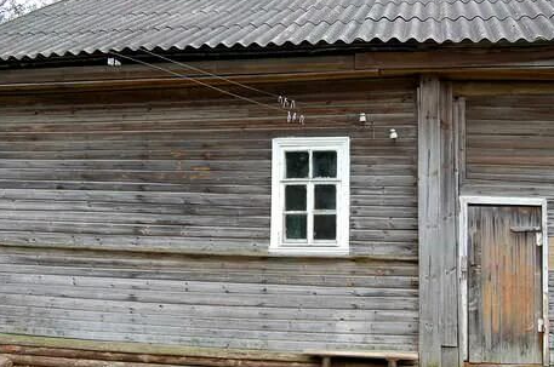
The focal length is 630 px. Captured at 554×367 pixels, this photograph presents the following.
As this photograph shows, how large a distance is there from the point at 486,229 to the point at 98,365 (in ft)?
15.7

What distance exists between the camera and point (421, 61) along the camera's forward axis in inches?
259

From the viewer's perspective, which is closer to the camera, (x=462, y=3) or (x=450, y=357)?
(x=450, y=357)

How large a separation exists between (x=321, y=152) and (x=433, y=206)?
142 cm

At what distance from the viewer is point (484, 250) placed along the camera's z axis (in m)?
6.75

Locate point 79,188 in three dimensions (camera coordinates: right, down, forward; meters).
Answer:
(-2.47, 0.06, 8.00)

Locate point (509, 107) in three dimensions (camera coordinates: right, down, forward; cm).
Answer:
(256, -84, 681)

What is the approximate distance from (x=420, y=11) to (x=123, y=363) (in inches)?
222

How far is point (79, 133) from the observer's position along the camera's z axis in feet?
26.4

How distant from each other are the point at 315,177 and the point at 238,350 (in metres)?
2.19

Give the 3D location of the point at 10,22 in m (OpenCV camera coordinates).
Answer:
(-4.09, -2.47, 9.86)

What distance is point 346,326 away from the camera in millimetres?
7001

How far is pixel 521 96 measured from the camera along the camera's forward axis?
268 inches

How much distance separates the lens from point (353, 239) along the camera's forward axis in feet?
23.0

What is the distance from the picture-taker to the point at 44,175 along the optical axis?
814 cm

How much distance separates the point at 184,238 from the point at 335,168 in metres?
1.98

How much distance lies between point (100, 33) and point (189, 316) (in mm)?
3916

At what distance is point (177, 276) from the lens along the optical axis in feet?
24.9

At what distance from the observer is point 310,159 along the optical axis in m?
7.27

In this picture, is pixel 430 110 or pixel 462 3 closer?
pixel 430 110
